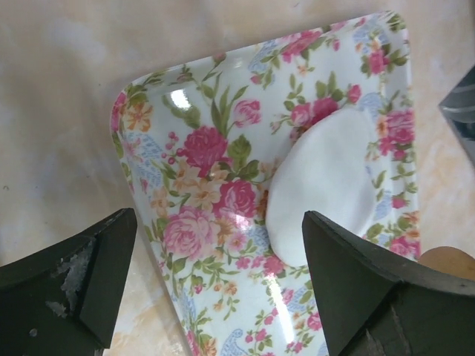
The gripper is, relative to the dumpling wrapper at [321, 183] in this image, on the left.
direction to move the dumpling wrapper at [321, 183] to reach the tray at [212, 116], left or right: left
